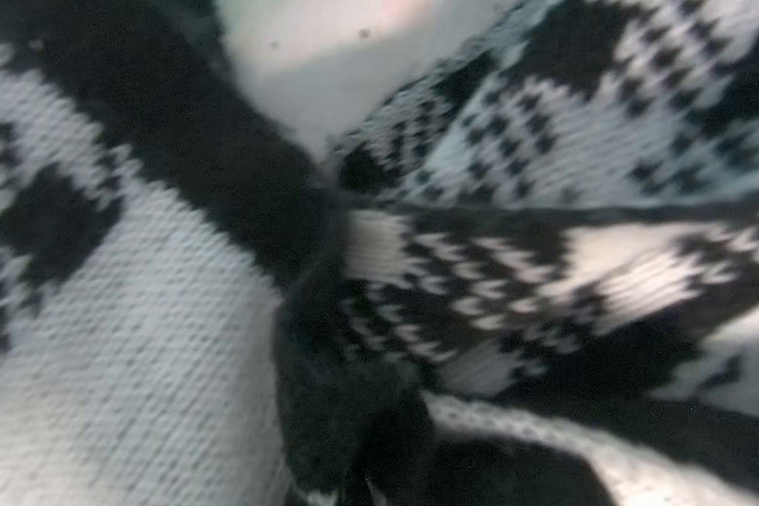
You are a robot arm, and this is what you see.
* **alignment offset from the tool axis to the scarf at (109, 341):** Left by 4.4 cm, up by 3.1 cm
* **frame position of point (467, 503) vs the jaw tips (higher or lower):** Lower
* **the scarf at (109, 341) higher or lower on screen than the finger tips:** Higher
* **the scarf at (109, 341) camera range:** 8.2 cm
